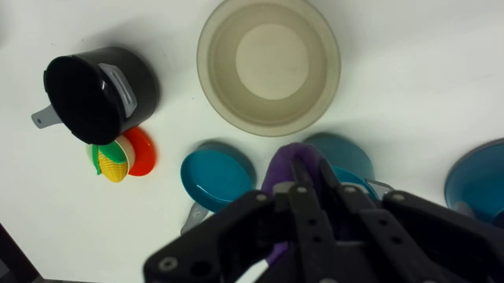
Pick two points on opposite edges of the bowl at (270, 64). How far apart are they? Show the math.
Actual size ~ 15.3 cm
Edge pixels: (197, 68), (340, 68)
Size in pixels = 340 - 197 = 143 px
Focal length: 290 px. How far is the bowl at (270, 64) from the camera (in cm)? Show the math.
Distance = focal length * actual size / size in pixels = 290 * 15.3 / 143 = 31.0 cm
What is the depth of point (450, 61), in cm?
28.6
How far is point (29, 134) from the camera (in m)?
0.530
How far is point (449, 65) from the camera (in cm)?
28.7
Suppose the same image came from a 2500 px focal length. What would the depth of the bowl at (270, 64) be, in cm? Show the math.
Distance = focal length * actual size / size in pixels = 2500 * 15.3 / 143 = 267.5 cm
